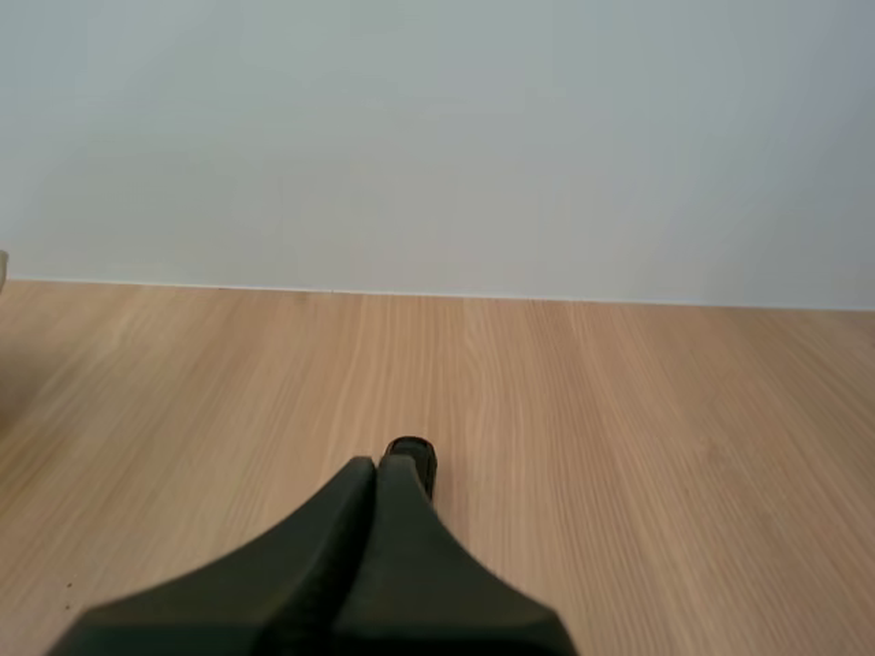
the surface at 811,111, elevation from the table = 15.3 cm.
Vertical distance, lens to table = 22.1 cm.
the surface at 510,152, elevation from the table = 11.8 cm.
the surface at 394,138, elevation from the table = 12.5 cm.
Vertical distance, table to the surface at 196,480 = 0.0 cm.
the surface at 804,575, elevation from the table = 0.0 cm.
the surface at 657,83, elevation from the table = 16.6 cm.
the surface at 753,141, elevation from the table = 13.2 cm.
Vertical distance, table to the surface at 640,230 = 6.4 cm.
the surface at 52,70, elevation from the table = 16.1 cm.
